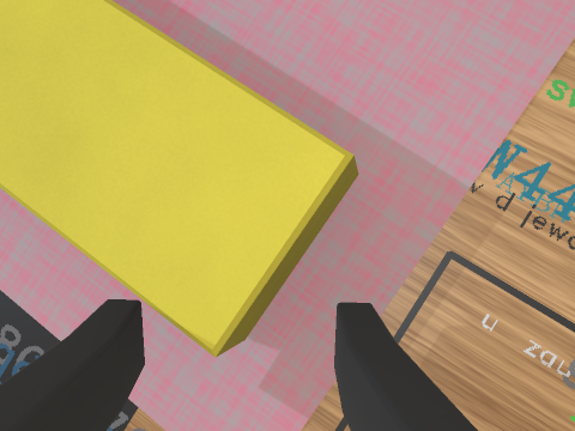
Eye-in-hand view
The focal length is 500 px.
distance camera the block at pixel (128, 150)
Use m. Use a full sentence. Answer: The block at pixel (128, 150) sits 0.124m from the camera.
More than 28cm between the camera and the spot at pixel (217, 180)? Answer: No.
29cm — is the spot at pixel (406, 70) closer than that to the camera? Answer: Yes.
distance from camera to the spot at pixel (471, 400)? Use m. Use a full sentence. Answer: In camera coordinates, the spot at pixel (471, 400) has a depth of 0.132m.
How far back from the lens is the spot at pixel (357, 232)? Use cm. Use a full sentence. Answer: The camera sees the spot at pixel (357, 232) at a depth of 14.1cm.
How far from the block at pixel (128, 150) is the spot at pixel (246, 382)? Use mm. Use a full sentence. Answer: Taking depth into account, the spot at pixel (246, 382) and the block at pixel (128, 150) are 72mm apart.
